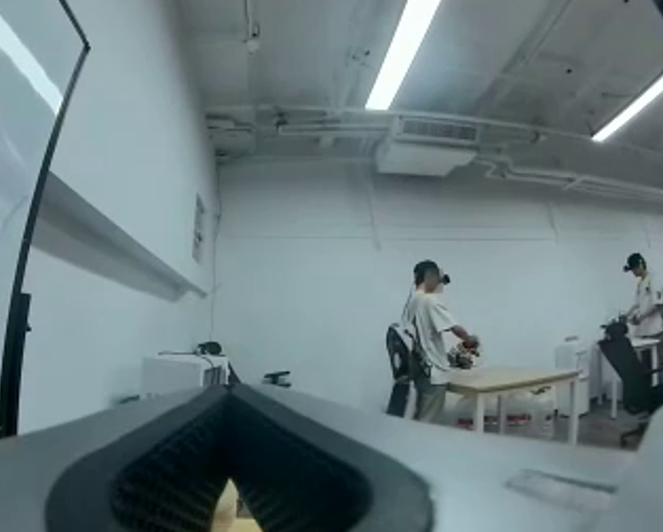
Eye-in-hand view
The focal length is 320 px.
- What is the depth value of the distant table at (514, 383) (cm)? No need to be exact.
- About 231 centimetres.
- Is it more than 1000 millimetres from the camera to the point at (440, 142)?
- Yes.
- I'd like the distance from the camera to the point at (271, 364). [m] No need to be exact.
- About 3.04 metres.
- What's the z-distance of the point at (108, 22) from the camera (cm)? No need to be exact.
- About 75 centimetres.
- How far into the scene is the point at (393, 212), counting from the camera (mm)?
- About 3633 millimetres.
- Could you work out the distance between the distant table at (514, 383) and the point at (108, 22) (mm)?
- About 3154 millimetres.
